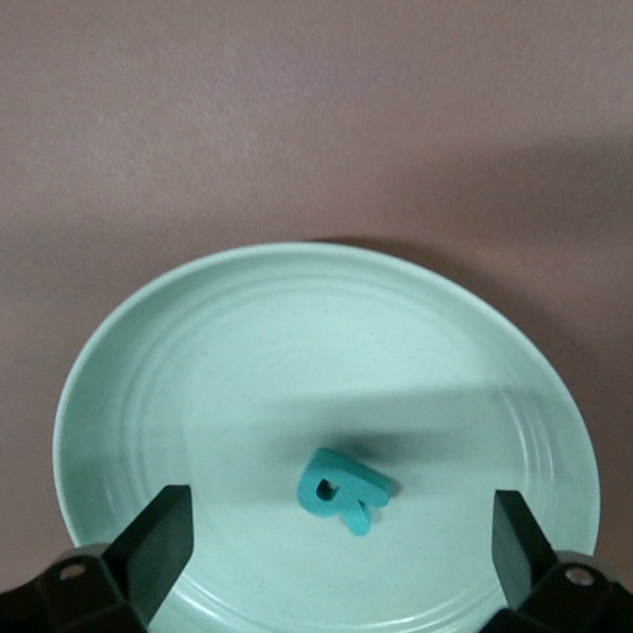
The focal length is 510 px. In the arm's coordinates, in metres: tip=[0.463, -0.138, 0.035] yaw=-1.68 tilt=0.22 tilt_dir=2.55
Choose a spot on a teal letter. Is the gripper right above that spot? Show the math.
Teal letter: at (342, 489)
Where the gripper would land: (359, 454)
Offset right in the picture ≈ -0.006 m
Offset up in the picture ≈ -0.011 m
Picture right, in the arm's axes = (cos(yaw), sin(yaw)) = (cos(-1.68), sin(-1.68)) = (-0.109, -0.994)
Picture up, in the arm's axes = (-sin(yaw), cos(yaw)) = (0.994, -0.109)
Move = offset right × picture right + offset up × picture up = -0.006 × (-0.109, -0.994) + (-0.011) × (0.994, -0.109) = (-0.010, 0.007) m
Goal = tip + move = (0.463, -0.138) + (-0.010, 0.007) = (0.453, -0.131) m
Length of the move = √((-0.010)² + 0.007²) = 0.012 m
Lined up (within 0.02 m)? 0.012 < 0.02, so yes
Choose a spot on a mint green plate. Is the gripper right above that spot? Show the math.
Mint green plate: at (149, 384)
Where the gripper would land: (359, 454)
Offset right in the picture ≈ -0.082 m
Offset up in the picture ≈ 0.028 m
Picture right, in the arm's axes = (cos(yaw), sin(yaw)) = (cos(-1.68), sin(-1.68)) = (-0.109, -0.994)
Picture up, in the arm's axes = (-sin(yaw), cos(yaw)) = (0.994, -0.109)
Move = offset right × picture right + offset up × picture up = -0.082 × (-0.109, -0.994) + 0.028 × (0.994, -0.109) = (0.037, 0.078) m
Goal = tip + move = (0.463, -0.138) + (0.037, 0.078) = (0.500, -0.060) m
Length of the move = √(0.037² + 0.078²) = 0.086 m
Lined up (within 0.02 m)? 0.086 ≥ 0.02, so no
